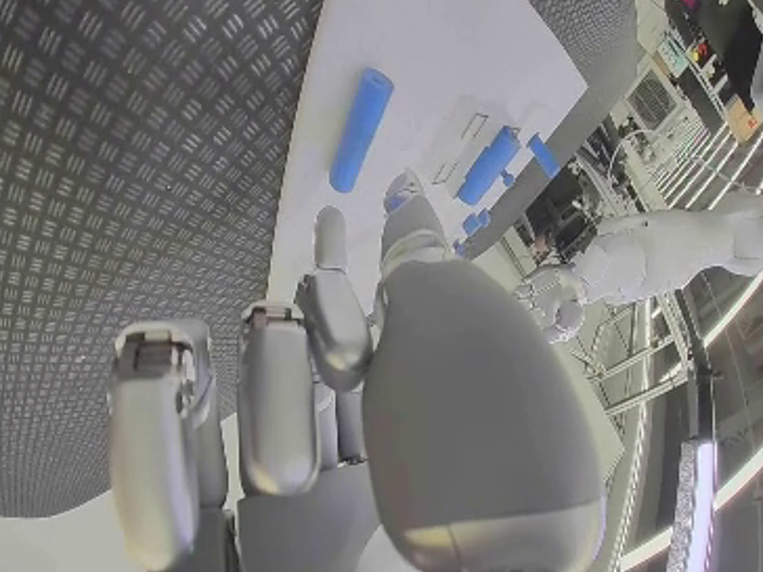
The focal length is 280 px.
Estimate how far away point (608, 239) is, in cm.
36.9
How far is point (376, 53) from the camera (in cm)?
10.5
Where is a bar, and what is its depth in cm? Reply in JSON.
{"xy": [359, 130], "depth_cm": 11.4}
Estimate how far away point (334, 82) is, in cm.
10.5
